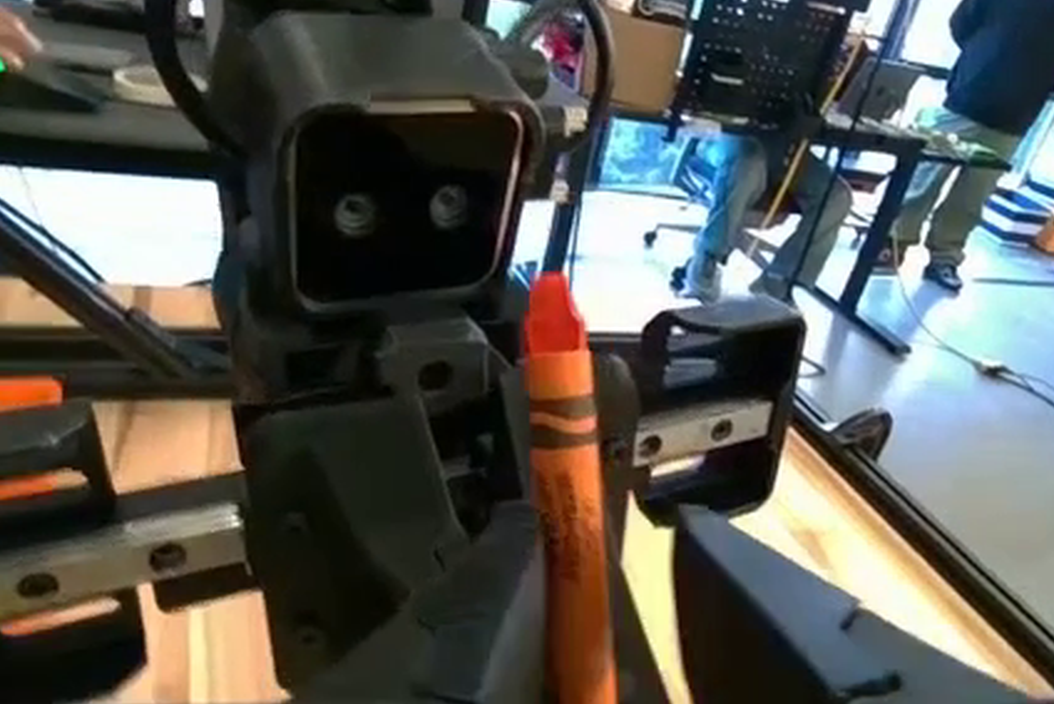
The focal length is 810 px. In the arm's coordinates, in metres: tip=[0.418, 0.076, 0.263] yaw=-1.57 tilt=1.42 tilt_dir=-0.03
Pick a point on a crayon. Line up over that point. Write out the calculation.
Crayon: pixel (568, 538)
Spot straight below the gripper: (602, 606)
Gap right in the picture ≈ -0.008 m
Gap up in the picture ≈ -0.005 m (as if seen from straight overhead; perspective puts the point's pixel above the landing spot)
Picture right, in the arm's axes = (cos(yaw), sin(yaw)) = (cos(-1.57), sin(-1.57)) = (0.001, -1.000)
Picture up, in the arm's axes = (-sin(yaw), cos(yaw)) = (1.000, 0.001)
Move = gap right × picture right + gap up × picture up = -0.008 × (0.001, -1.000) + (-0.005) × (1.000, 0.001) = (-0.005, 0.008) m
New position = tip + move = (0.418, 0.076) + (-0.005, 0.008) = (0.413, 0.084) m
Distance to move = √((-0.005)² + 0.008²) = 0.009 m
Already lined up (within 0.02 m)? 0.009 < 0.02, so yes
